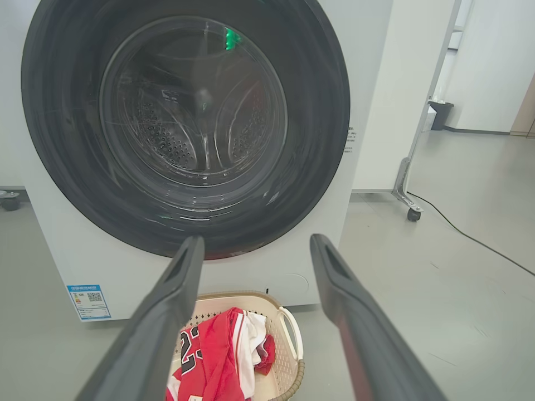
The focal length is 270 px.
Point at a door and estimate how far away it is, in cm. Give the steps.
Position in the image: (62, 138)
Opposite edges: (29, 130), (346, 130)
Size in pixels = 346 - 29 = 317 px
Actual size ≈ 42.4 cm
Depth = focal length * actual size / size in pixels = 270 * 42.4 / 317 = 36.1 cm
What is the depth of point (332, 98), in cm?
36.9
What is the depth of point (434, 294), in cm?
79.7
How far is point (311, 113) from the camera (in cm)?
39.1
